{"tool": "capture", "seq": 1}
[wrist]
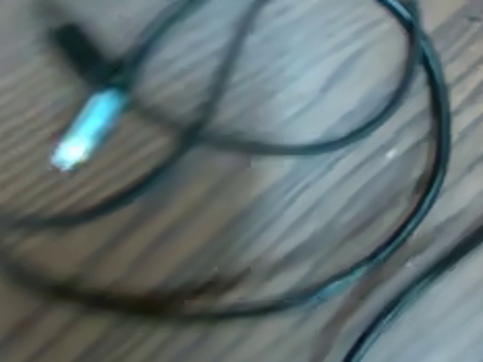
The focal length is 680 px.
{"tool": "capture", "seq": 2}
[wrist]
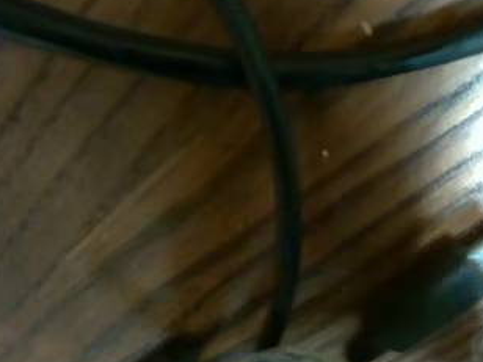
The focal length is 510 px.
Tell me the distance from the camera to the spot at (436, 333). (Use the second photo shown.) Approximately 90mm.
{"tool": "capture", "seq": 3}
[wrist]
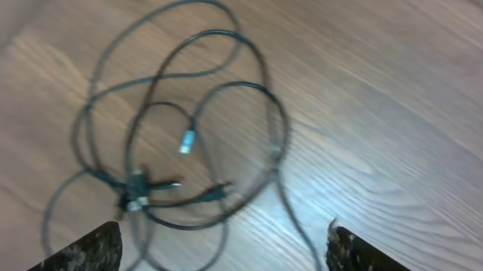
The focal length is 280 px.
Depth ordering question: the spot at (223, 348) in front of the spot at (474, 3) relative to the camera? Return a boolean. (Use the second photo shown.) False
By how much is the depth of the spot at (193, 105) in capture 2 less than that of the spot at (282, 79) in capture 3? 288mm.
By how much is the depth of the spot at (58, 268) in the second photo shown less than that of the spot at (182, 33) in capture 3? 274mm.
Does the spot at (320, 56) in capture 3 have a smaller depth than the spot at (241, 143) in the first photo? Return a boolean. False
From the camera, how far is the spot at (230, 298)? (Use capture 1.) Approximately 235mm.
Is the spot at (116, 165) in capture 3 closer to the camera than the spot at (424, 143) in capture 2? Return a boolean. False
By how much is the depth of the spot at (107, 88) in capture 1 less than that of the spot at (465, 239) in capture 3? 117mm.
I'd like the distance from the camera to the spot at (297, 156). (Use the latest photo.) Approximately 352mm.
